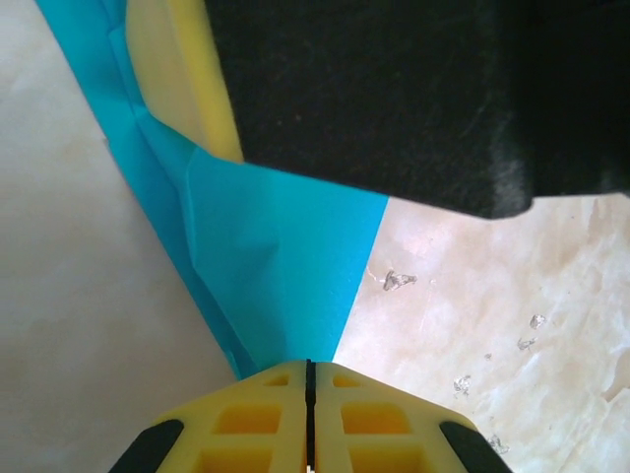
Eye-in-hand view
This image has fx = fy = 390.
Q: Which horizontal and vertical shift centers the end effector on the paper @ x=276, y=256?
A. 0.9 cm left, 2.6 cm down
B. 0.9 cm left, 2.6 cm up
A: B
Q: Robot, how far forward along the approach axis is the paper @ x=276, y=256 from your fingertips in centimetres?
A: 1.5 cm
